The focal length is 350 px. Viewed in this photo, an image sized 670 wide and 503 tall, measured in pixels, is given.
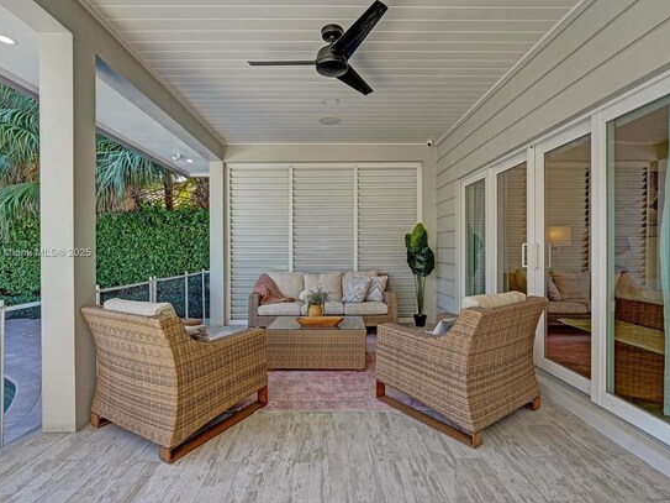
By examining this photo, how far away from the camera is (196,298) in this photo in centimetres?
597

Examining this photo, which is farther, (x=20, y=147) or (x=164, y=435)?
(x=20, y=147)

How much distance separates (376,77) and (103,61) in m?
2.34

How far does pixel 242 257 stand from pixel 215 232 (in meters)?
0.59

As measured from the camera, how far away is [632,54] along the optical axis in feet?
6.89

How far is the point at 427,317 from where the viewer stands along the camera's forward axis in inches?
226

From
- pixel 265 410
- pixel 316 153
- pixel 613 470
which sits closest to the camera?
pixel 613 470

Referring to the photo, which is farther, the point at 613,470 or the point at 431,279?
the point at 431,279

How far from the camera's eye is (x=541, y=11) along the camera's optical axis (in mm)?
2526

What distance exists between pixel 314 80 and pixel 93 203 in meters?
2.27

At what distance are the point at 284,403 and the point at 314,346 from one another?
76cm

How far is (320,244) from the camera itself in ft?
19.0

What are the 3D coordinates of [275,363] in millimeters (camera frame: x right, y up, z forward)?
(-597, -1131, 3475)

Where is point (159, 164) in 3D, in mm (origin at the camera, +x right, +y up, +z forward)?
(-3467, 1706, 6805)

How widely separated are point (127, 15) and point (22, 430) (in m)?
2.97

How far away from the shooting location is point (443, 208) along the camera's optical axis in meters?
5.42

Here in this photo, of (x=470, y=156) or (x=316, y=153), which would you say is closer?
(x=470, y=156)

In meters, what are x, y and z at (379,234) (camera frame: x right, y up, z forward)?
(0.74, 0.29, 5.84)

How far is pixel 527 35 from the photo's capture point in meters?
2.79

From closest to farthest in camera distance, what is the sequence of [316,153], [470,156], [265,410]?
[265,410] → [470,156] → [316,153]

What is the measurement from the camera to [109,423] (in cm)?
236

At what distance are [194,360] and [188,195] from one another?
695 cm

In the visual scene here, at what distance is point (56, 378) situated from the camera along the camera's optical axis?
2.21 metres
